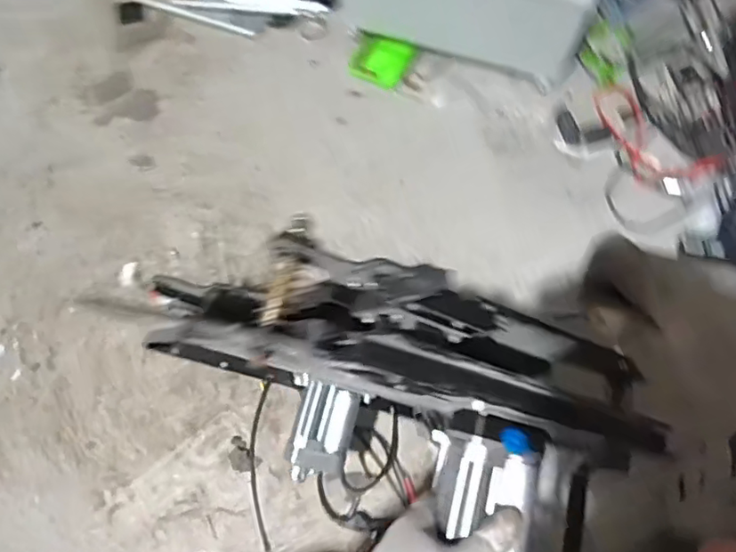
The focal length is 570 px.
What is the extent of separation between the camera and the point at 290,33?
3.606ft

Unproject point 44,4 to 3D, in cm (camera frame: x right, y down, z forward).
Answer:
(-64.3, -54.2, 115.2)

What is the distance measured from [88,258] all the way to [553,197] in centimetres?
79.2

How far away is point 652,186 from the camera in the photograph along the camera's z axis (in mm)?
968

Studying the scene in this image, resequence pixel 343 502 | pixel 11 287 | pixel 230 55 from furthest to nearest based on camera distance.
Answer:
1. pixel 230 55
2. pixel 11 287
3. pixel 343 502

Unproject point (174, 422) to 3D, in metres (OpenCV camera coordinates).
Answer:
(-0.286, 0.217, 0.876)

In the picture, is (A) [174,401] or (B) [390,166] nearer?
(A) [174,401]

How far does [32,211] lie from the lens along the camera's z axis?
3.248 ft

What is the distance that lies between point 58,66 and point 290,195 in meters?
0.529

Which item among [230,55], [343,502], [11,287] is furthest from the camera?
[230,55]

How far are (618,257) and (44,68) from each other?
1140 mm

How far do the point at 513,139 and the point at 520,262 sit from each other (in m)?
0.241

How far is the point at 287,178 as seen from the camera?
1.003 m

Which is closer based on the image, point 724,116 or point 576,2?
point 576,2

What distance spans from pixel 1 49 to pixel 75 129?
0.816ft

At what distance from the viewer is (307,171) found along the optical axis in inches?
39.41

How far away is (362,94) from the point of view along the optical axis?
1071mm

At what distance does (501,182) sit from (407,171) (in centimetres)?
17.0

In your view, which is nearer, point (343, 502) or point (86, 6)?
point (343, 502)

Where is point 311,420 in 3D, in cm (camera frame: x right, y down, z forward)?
(-6.7, 17.4, 70.1)

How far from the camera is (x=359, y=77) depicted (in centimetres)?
108.4

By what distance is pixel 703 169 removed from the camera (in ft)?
3.155

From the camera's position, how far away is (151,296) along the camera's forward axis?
668 mm
